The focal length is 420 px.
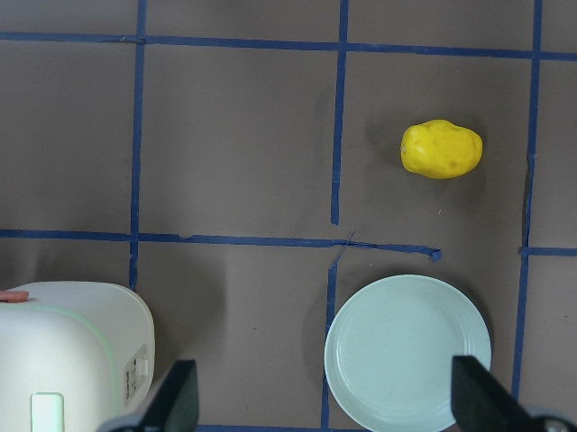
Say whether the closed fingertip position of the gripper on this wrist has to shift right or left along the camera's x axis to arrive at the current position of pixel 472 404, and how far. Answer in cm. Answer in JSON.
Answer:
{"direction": "right", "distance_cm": 4.5}

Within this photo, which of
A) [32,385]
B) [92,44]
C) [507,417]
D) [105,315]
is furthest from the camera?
[92,44]

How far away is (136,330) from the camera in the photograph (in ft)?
1.421

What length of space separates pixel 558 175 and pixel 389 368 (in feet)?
1.029

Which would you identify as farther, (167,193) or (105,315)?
(167,193)

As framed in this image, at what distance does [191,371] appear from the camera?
138 millimetres

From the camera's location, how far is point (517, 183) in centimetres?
50.6

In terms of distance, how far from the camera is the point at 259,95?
1.642 ft

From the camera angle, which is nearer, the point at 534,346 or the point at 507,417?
the point at 507,417

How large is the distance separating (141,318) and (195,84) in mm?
278

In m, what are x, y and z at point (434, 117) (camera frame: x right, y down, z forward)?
(0.169, -0.116, 0.502)

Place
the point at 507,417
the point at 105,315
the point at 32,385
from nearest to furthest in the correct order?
the point at 507,417
the point at 32,385
the point at 105,315

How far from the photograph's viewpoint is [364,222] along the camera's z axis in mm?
507

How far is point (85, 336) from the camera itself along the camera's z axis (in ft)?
1.133

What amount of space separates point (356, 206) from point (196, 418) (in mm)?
385

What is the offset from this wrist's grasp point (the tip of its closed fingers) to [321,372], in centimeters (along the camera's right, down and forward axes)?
(2.3, 13.7, 35.5)

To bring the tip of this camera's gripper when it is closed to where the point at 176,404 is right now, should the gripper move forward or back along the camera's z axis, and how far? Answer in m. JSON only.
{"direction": "back", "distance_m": 0.040}

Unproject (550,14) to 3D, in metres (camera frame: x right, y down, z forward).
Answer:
(0.309, -0.240, 0.498)

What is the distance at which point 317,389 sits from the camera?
1.690 feet

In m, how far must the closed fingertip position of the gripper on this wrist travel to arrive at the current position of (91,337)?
0.266

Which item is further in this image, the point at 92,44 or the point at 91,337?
the point at 92,44

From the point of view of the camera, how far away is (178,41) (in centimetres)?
49.7

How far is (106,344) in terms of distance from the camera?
1.185ft

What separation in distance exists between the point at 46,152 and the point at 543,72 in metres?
0.609

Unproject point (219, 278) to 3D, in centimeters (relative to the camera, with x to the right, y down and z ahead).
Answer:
(-9.1, 8.0, 50.9)

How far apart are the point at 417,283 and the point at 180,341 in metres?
0.296

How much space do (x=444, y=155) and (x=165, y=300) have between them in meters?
0.367
